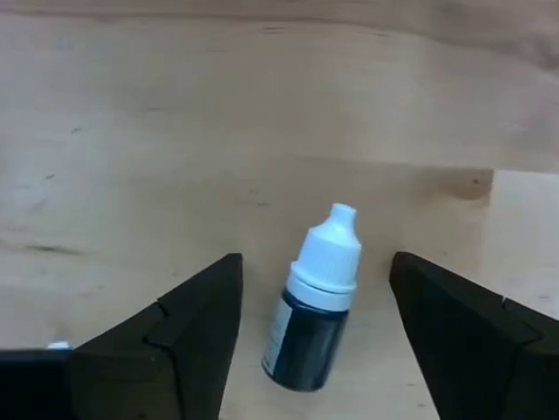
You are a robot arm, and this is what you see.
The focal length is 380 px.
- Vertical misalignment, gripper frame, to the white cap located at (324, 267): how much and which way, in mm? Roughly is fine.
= 10 up
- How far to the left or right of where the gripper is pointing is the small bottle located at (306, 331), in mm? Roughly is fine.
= 7 to the left
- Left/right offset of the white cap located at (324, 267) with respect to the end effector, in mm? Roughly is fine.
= 3 to the left
